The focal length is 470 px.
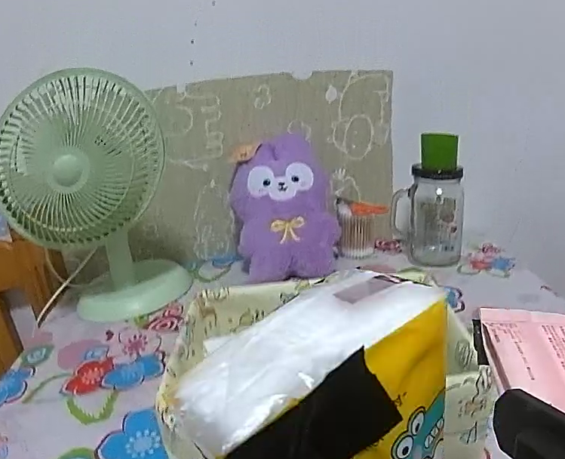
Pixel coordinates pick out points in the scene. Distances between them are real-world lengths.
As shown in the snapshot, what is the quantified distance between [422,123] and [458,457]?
58.5cm

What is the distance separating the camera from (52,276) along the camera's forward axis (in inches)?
27.46

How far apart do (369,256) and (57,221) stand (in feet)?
1.441

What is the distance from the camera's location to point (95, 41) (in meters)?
0.648

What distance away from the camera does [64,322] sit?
596 mm

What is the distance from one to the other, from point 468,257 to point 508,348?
1.872 feet

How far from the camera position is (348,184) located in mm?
745

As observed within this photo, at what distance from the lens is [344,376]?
0.066 meters

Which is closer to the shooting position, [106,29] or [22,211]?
[22,211]

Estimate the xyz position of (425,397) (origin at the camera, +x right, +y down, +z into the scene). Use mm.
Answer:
(25, 29, 76)

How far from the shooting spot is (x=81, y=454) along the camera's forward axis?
13.32 inches

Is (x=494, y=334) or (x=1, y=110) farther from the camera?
(x=1, y=110)

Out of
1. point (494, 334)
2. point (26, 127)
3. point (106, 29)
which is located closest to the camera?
point (494, 334)

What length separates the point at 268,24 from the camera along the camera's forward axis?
667mm

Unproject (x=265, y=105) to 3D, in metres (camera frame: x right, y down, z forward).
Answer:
(-0.029, -0.193, 0.702)

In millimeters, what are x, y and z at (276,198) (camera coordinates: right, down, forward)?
(-9, -43, 632)

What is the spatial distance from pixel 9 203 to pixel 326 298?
1.750 ft

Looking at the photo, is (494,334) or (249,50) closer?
(494,334)

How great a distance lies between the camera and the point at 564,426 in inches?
3.32

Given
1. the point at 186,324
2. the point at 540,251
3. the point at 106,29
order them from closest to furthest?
1. the point at 186,324
2. the point at 106,29
3. the point at 540,251

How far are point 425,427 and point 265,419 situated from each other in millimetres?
35

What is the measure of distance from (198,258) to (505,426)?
68.1 centimetres

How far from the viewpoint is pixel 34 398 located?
0.425 meters
